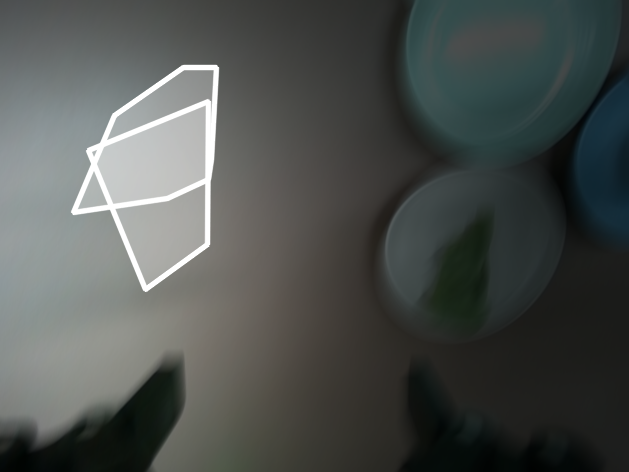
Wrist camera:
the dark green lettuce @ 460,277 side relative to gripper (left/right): Right
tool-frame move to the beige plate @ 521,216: Right: 23.5 centimetres, then up: 6.6 centimetres, then forward: 26.1 centimetres
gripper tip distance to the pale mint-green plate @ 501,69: 35.8 centimetres
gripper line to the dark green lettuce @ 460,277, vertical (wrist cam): Up: 0.2 centimetres
